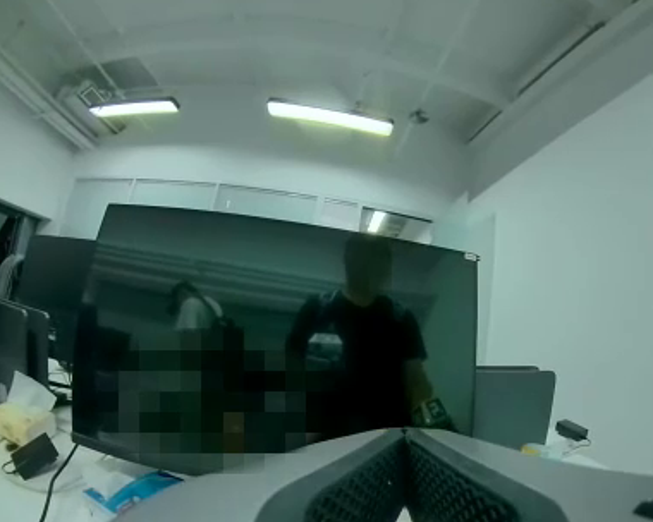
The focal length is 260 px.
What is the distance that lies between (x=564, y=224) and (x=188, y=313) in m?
2.394

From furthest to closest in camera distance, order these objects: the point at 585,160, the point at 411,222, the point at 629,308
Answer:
1. the point at 411,222
2. the point at 585,160
3. the point at 629,308

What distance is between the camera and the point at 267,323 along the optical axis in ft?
1.331

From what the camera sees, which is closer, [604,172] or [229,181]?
[604,172]

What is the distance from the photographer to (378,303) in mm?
419

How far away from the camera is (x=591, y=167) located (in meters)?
1.292

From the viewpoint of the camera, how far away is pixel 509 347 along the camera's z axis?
192.5cm

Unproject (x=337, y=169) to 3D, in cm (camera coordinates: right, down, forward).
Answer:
(12.8, -136.5, 390.6)

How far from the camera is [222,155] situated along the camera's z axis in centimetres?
396.1

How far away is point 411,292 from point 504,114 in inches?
154.67

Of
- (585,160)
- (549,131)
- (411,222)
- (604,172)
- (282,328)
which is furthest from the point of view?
(411,222)

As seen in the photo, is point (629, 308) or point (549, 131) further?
point (549, 131)

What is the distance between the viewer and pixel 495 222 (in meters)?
2.526

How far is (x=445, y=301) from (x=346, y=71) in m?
3.773

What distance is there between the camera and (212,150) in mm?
3985

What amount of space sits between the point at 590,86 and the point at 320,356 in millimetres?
3322

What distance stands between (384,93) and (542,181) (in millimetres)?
2537

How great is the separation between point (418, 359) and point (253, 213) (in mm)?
3674

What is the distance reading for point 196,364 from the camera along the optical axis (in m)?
0.385

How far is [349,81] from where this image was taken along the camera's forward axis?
3346 millimetres

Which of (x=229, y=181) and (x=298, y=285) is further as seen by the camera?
(x=229, y=181)

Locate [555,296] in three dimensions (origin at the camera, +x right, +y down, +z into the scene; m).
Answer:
(1.765, 0.225, 1.509)

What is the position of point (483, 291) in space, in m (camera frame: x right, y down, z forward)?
(1.723, 0.301, 2.520)
